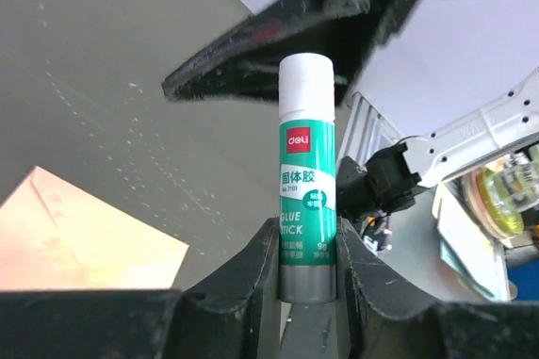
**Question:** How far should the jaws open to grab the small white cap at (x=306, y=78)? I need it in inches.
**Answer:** 0.8

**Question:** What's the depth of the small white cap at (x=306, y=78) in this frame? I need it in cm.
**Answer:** 13.0

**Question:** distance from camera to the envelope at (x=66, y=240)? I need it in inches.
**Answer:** 12.9

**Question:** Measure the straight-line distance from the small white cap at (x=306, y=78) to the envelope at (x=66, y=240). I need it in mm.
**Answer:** 306

